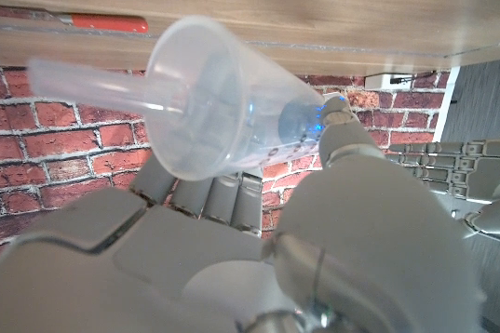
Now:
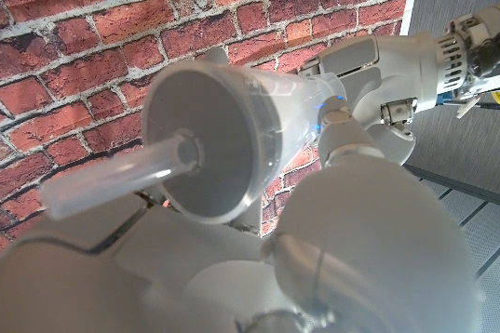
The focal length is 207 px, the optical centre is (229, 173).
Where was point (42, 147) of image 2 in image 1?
[110, 174]
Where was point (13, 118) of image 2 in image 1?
[101, 148]
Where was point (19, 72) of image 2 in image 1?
[120, 118]
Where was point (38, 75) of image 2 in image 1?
[132, 124]
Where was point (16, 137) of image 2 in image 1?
[97, 162]
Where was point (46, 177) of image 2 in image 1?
hidden
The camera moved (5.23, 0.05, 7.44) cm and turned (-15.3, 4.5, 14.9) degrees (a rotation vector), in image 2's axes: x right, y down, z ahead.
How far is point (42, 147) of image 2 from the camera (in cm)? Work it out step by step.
Match in image 1: (110, 174)
Lens distortion: small
With the camera's turn undone = (110, 174) rotated by (15.3, -4.5, -14.9) degrees = (83, 152)
Disparity in x = 83 - 42 = 41 px
Pixels from centre = 83 - 229 = -146 px
Depth = (focal length * move right - pixels from centre * move ahead) / disparity = (207 * 5.23 - (-146) * 7.44) / 41 = (1082.61 - (-1086.24)) / 41 = 2168.85 / 41 = 52.9 cm
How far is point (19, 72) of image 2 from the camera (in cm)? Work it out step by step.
Match in image 1: (120, 118)
Lens distortion: small, but non-square pixels can throw off triangulation
Estimated depth ~ 45.4 cm
